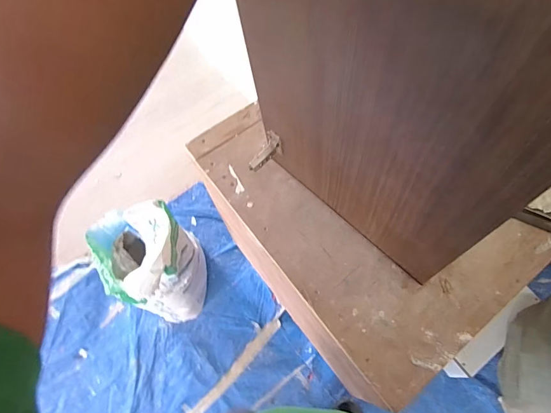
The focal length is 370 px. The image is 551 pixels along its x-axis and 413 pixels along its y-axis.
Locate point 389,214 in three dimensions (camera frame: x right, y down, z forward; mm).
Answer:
(170, 12, 540)

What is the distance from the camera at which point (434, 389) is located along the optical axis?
1.207 metres

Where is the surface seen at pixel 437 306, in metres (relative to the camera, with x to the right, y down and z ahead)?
(0.290, 0.179, 0.639)

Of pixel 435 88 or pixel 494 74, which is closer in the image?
pixel 494 74

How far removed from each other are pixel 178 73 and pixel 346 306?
60.89 inches

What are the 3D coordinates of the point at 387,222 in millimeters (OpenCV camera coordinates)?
(175, 24, 564)

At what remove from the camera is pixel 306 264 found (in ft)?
2.269

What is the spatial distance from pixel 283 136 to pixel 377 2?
14.28 inches

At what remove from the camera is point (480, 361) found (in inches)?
42.98

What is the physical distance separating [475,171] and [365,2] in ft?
0.594

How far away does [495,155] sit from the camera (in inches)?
11.95

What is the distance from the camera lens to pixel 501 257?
2.200 ft

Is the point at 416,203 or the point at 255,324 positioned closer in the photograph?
the point at 416,203

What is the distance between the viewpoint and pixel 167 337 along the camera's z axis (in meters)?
1.360

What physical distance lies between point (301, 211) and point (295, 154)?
128 millimetres

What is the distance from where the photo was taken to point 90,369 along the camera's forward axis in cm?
134.4

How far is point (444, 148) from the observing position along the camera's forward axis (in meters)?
0.347

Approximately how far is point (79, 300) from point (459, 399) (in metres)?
1.373

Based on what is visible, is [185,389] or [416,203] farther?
[185,389]

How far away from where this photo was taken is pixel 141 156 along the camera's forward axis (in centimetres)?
168.8

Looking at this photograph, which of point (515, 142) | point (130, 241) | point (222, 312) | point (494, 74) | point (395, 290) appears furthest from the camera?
point (222, 312)

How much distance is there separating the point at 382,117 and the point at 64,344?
1.411 meters

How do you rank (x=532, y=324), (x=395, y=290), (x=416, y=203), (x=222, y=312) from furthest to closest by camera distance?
(x=222, y=312)
(x=532, y=324)
(x=395, y=290)
(x=416, y=203)
